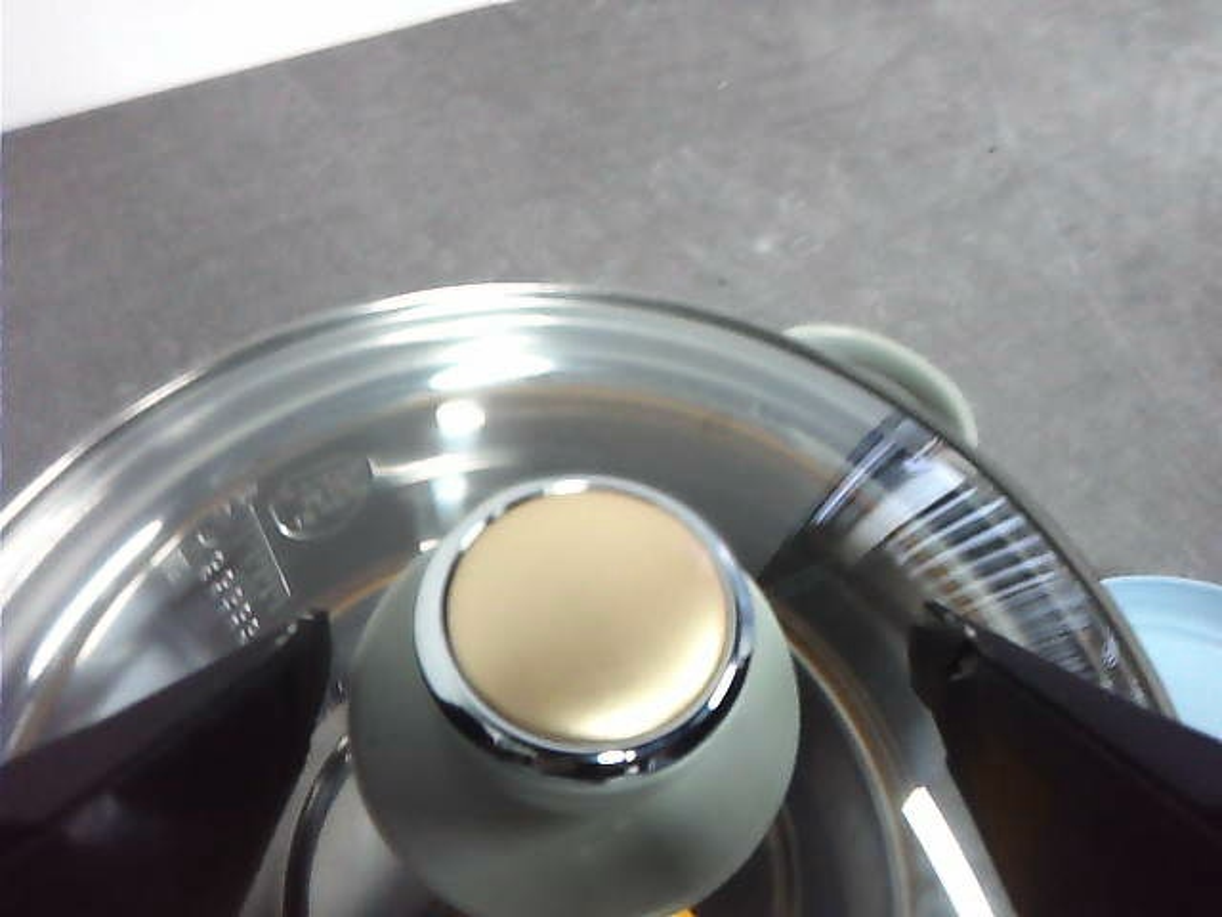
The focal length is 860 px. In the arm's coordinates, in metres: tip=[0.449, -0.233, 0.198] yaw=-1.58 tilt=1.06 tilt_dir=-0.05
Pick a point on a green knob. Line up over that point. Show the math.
Green knob: pixel (587, 631)
Where the gripper would land: (624, 634)
Gap right in the image ≈ -0.006 m
Gap up in the image ≈ -0.006 m
Image right, in the arm's axes = (cos(yaw), sin(yaw)) = (cos(-1.58), sin(-1.58)) = (-0.009, -1.000)
Image up, in the arm's axes = (-sin(yaw), cos(yaw)) = (1.000, -0.009)
Move = gap right × image right + gap up × image up = -0.006 × (-0.009, -1.000) + (-0.006) × (1.000, -0.009) = (-0.006, 0.006) m
Target = tip + move = (0.449, -0.233) + (-0.006, 0.006) = (0.443, -0.227) m
Length of the move = √((-0.006)² + 0.006²) = 0.008 m
Lined up already (within 0.02 m)? 0.008 < 0.02, so yes
